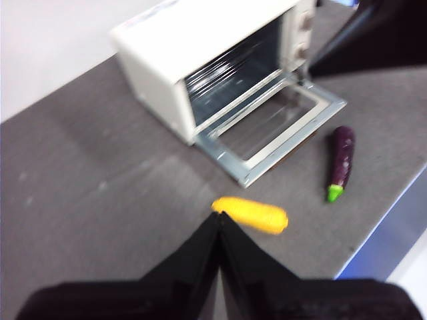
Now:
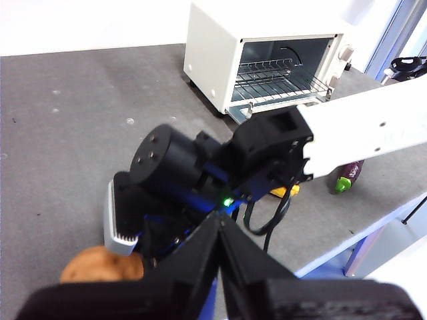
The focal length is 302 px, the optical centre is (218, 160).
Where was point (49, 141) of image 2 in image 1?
[34, 245]
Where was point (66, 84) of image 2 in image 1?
[28, 161]
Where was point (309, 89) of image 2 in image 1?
[279, 68]
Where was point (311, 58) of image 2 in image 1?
[272, 35]
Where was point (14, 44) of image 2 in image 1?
out of view
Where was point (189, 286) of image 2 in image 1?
on the gripper
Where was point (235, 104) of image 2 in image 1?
[201, 128]
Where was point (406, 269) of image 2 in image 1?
[412, 277]
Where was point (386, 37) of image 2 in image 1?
out of view
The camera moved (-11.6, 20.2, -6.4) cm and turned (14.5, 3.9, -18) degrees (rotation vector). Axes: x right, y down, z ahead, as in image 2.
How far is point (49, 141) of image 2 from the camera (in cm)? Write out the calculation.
Same point in image 1: (34, 245)
Lens distortion: small
Without the rotation = (34, 245) rotated by (-14.5, -3.9, 18) degrees = (-46, 264)
Parallax in y = 264 − 141 = 123 px
Pixels from centre = 264 − 160 = 104 px
Depth = (focal length × move down − pixels from centre × move ahead) ÷ parallax = (302 × 20.2 − 104 × (-6.4)) ÷ 123 = (6100.4 − (-665.6)) ÷ 123 = 6766 ÷ 123 = 55.0 cm
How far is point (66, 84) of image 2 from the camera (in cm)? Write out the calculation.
Same point in image 1: (28, 161)
Lens distortion: small
Without the rotation = (28, 161) rotated by (-14.5, -3.9, 18) degrees = (-6, 173)
Parallax in y = 173 − 84 = 89 px
Pixels from centre = 173 − 160 = 13 px
Depth = (focal length × move down − pixels from centre × move ahead) ÷ parallax = (302 × 20.2 − 13 × (-6.4)) ÷ 89 = (6100.4 − (-83.2)) ÷ 89 = 6183.6 ÷ 89 = 69.5 cm
